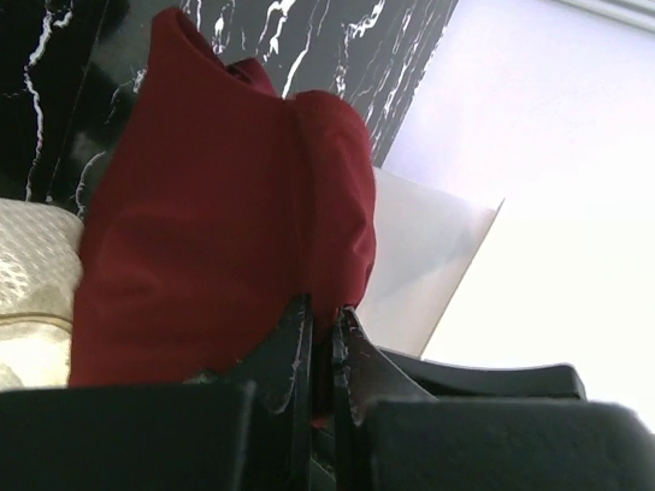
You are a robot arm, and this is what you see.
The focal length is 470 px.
(1) Check whether the distance from the camera to point (187, 111) is below 10 centimetres.
Solution: No.
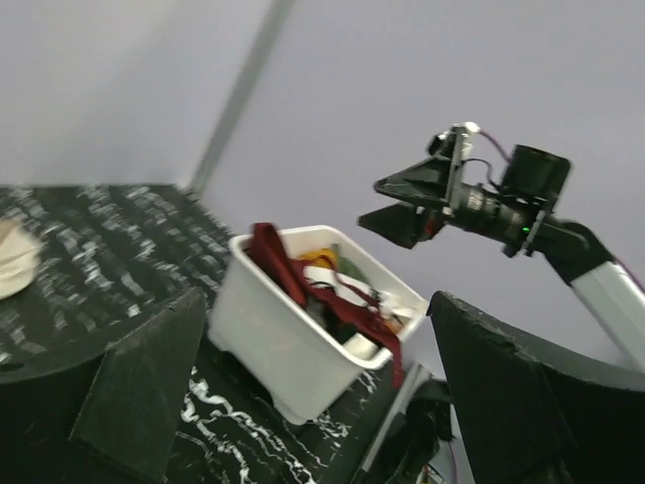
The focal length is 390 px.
(2) Check whether the distance from the camera to point (490, 42) is below 110 centimetres.
Solution: Yes.
